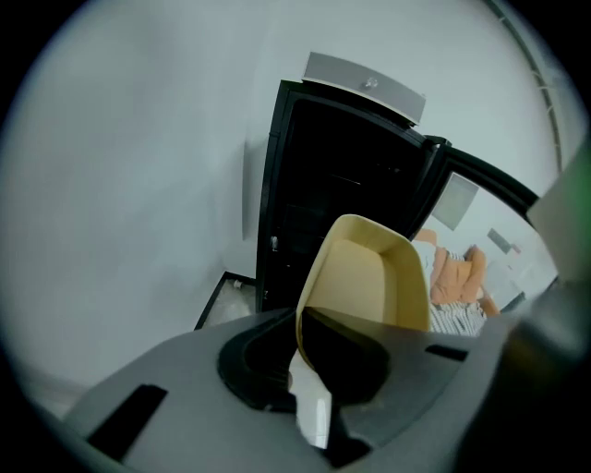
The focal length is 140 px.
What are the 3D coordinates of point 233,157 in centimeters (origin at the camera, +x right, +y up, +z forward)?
(-26.1, 32.8, 50.3)

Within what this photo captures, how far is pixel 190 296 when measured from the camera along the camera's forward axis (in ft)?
1.814

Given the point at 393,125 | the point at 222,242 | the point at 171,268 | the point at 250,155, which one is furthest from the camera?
the point at 222,242

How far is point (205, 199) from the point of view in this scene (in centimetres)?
55.3

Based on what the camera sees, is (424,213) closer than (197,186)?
Yes

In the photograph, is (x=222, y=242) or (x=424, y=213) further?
(x=222, y=242)

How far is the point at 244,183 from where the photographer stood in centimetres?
58.6

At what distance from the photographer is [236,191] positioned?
590mm

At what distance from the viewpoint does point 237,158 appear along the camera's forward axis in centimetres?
50.8

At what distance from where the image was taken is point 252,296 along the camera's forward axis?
873mm

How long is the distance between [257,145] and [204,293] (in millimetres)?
816

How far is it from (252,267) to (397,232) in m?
0.802

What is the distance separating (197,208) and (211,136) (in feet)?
1.006

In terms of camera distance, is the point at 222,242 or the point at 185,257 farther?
the point at 222,242

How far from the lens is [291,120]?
0.223m

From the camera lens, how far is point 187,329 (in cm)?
53.1

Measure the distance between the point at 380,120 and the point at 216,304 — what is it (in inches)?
44.18

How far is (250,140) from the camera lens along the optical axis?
0.498 meters

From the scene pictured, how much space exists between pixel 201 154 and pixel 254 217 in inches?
14.84

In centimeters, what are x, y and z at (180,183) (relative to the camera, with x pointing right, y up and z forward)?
(-40.3, 18.6, 38.6)

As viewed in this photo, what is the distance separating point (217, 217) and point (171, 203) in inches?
11.87

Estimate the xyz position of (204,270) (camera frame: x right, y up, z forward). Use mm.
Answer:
(-488, -180, 654)

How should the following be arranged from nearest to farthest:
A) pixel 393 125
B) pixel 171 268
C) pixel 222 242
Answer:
pixel 393 125, pixel 171 268, pixel 222 242
